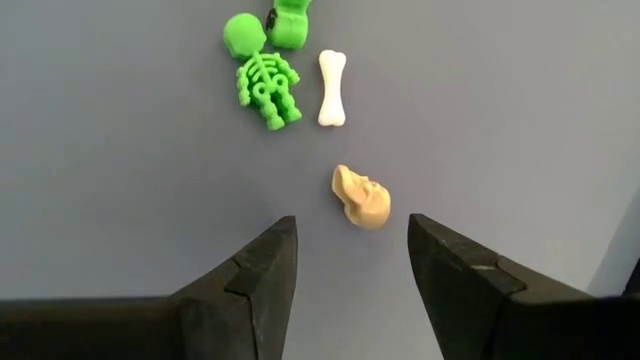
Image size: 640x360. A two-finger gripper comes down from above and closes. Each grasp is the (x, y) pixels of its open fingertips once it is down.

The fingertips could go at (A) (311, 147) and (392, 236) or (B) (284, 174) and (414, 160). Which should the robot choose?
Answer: A

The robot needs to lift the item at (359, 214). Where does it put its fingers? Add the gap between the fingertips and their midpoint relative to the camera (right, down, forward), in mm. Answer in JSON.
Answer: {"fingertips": [[340, 252], [371, 144]], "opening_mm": 41, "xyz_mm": [14, 6, 118]}

